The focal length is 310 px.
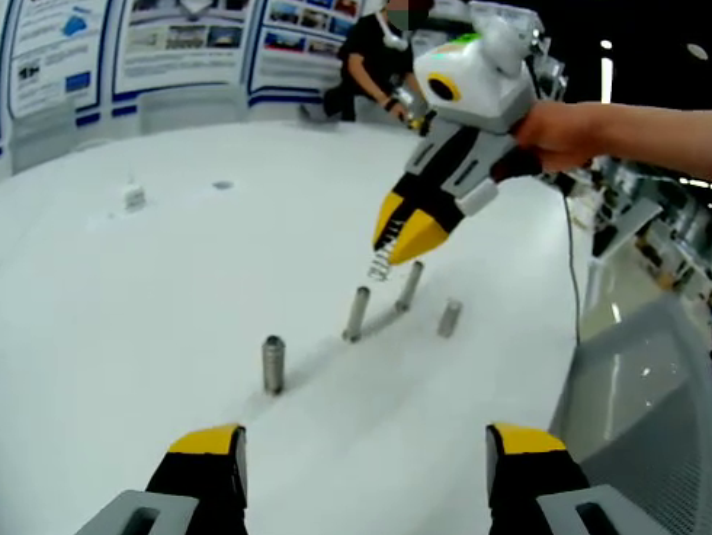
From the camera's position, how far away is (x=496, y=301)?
385 millimetres

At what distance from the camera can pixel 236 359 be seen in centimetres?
23.5

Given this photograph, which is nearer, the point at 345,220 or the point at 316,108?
the point at 345,220

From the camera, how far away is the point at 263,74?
1.941 meters

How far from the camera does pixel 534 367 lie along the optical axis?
0.962ft

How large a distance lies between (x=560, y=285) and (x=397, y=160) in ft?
1.973

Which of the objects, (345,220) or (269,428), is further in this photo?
(345,220)

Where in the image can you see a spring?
[379, 268]

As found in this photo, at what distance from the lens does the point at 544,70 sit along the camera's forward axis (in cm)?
228.3

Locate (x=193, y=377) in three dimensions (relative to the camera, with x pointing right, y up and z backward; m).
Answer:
(-0.130, -0.086, -0.211)

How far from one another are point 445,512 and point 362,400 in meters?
0.112

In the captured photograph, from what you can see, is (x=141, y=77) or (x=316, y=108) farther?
(x=316, y=108)

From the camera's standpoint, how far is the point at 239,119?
102.9cm

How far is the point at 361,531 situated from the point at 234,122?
1.218 meters

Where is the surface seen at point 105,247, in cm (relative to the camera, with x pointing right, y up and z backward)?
(-32.8, 3.1, -30.6)

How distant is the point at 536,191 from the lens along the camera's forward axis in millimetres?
1181

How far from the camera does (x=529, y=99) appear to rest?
0.575ft

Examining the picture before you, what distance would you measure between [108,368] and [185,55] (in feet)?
7.008
